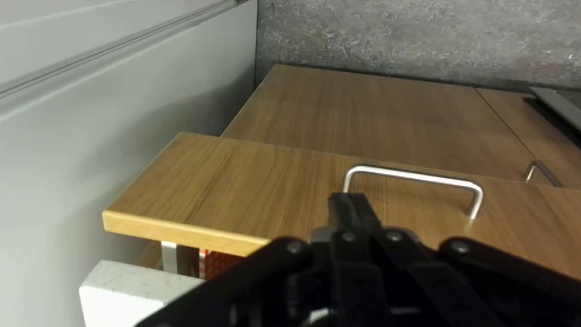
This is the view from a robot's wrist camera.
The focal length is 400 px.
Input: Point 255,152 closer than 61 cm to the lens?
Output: yes
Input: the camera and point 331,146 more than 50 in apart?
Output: no
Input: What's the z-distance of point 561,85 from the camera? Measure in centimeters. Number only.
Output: 98.5
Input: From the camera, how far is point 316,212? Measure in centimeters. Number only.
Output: 29.0
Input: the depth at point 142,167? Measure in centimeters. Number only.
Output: 49.6
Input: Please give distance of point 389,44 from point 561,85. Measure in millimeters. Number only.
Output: 416
